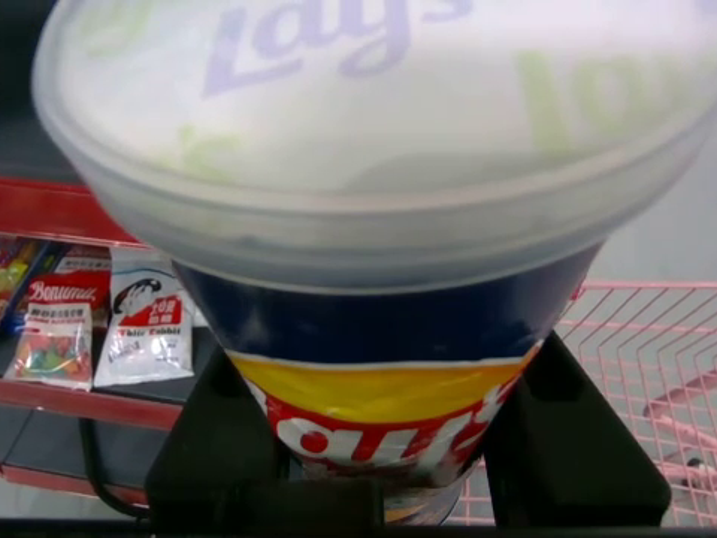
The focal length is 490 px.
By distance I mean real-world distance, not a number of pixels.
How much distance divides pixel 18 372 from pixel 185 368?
242mm

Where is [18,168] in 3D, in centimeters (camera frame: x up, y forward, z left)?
(6.6, 30.8, 22.3)

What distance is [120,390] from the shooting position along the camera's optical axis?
663mm

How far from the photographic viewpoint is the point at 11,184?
0.986 feet

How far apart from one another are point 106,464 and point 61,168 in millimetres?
899

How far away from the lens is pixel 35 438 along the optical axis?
1.018 m

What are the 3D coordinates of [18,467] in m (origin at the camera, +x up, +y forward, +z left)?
(-0.417, 0.991, 0.716)

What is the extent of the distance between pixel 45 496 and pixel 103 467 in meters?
0.168

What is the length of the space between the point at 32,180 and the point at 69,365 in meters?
0.460

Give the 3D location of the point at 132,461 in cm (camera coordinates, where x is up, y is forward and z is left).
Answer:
(-40.3, 99.7, 47.5)

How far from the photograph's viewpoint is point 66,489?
39.53 inches

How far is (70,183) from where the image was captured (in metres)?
0.300

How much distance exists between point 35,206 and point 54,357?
459 millimetres

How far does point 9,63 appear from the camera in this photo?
0.387 meters

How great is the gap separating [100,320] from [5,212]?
0.423 metres

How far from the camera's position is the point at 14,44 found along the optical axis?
409mm

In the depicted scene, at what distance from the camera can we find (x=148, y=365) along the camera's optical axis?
2.177 ft

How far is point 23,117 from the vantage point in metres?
0.341
